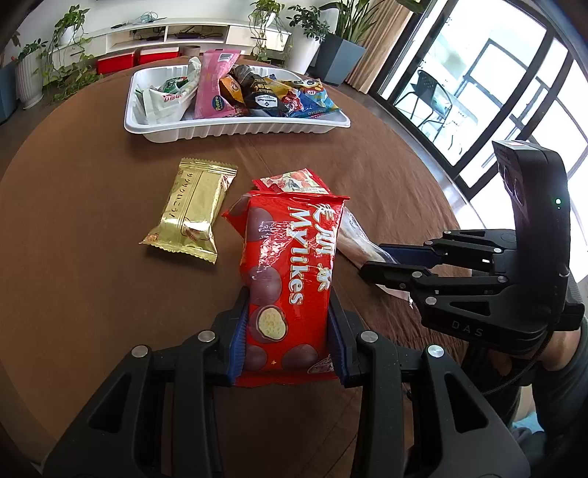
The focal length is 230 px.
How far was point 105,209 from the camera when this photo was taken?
13.5 centimetres

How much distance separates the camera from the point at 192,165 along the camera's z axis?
169mm

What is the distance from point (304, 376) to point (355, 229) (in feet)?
0.42

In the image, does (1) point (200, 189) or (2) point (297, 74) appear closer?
(1) point (200, 189)

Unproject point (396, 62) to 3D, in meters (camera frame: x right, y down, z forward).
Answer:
(1.245, -1.949, 1.774)

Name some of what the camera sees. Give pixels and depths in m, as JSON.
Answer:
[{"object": "gold packet", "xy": [191, 209], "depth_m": 0.139}, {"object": "white tray", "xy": [235, 128], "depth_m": 0.211}]

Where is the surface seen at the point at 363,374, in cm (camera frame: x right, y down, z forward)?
(2.5, 4.6, 6.2)

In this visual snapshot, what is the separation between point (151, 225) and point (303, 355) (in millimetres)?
131

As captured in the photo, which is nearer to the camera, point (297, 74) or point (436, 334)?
point (436, 334)

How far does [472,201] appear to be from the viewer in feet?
5.22

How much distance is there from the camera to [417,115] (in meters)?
1.95

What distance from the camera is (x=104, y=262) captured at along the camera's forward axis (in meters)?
0.12

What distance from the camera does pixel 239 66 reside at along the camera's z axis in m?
0.24

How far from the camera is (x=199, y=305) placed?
12.7 cm

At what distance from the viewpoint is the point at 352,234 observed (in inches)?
7.05

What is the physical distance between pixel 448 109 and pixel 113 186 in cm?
268.6

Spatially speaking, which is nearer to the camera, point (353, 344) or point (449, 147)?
point (353, 344)

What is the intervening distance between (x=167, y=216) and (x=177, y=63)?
1.279 feet
